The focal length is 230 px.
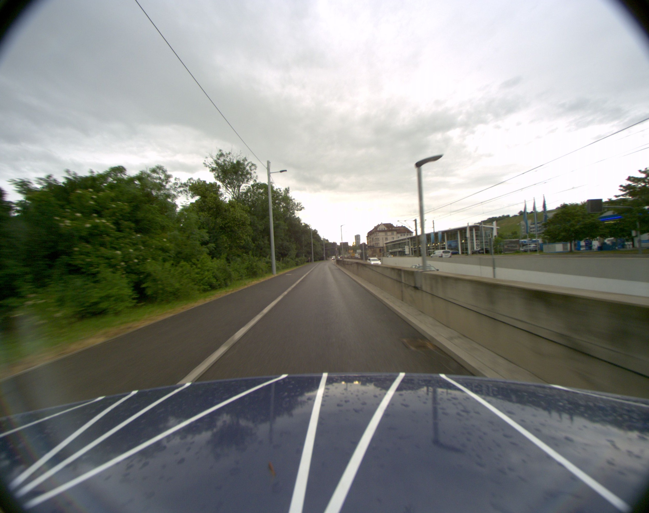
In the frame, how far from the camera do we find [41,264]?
718 cm

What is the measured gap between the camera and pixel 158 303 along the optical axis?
975cm

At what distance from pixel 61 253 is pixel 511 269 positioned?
2147cm

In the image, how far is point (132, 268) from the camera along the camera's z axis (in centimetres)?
961

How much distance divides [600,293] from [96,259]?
20.1 m

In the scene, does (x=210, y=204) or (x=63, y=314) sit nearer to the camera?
(x=63, y=314)

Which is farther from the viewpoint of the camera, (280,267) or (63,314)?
(280,267)

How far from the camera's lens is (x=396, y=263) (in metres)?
37.8

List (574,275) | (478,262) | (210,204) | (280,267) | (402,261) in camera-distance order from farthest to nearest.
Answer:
1. (402,261)
2. (280,267)
3. (210,204)
4. (478,262)
5. (574,275)

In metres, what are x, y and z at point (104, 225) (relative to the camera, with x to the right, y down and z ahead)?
(-8.47, -1.28, 8.72)

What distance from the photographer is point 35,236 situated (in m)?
6.94

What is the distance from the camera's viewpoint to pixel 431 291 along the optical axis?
4781 mm

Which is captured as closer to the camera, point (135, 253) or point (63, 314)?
point (63, 314)

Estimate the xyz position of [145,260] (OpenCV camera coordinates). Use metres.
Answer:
(-8.01, 0.05, 10.11)

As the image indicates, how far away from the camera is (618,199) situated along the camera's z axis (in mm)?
28819

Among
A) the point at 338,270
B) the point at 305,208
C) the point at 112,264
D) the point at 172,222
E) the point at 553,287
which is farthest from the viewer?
the point at 305,208

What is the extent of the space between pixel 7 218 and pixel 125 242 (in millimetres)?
3384

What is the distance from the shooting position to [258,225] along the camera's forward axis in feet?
115

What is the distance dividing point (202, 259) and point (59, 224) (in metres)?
6.38

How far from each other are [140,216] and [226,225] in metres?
10.7

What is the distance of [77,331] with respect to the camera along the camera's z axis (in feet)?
18.9

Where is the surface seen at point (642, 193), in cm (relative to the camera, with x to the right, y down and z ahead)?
(3718, -773, 2677)

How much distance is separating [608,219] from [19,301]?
57.1 metres
